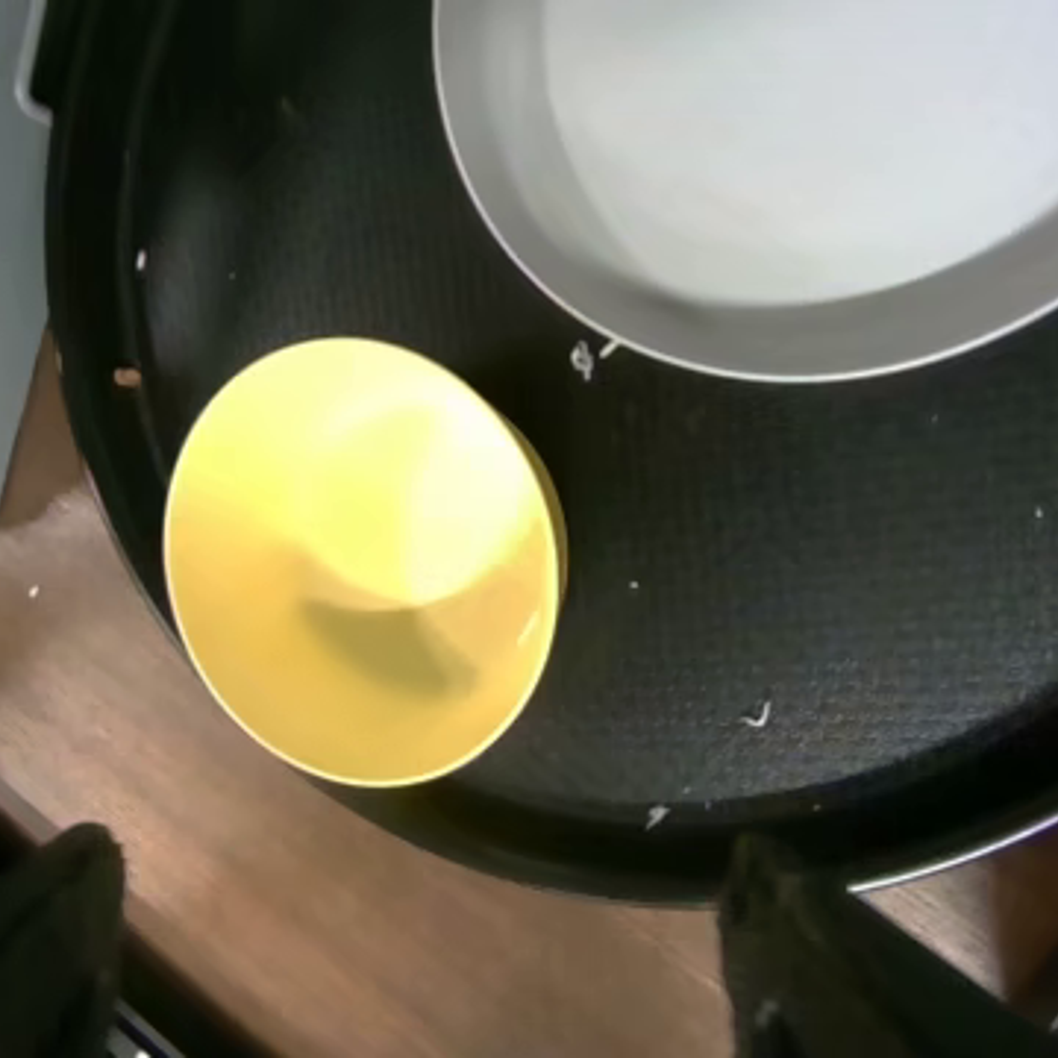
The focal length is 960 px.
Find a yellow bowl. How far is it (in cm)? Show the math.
Pixel: (360, 533)
Edges: (221, 703), (503, 420)
Span in pixels = √((503 - 221)² + (703 - 420)²) = 400 px
Real span ≈ 11.7 cm
Distance from the camera = focal length · real span / span in pixels = 960 · 11.7 / 400 = 28.1 cm
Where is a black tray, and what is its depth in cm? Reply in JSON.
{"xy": [994, 556], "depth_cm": 23.0}
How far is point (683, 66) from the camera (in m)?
0.246
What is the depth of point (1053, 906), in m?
0.236
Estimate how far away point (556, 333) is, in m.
0.272
